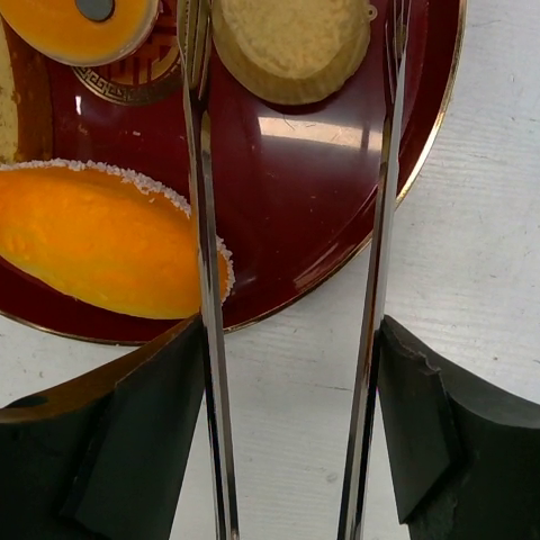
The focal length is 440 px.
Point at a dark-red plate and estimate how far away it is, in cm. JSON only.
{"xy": [289, 191], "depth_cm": 22.0}
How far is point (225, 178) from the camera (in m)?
0.22
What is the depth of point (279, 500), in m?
0.26
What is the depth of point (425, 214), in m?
0.22
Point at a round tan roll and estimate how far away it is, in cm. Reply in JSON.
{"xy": [289, 45], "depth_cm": 17.1}
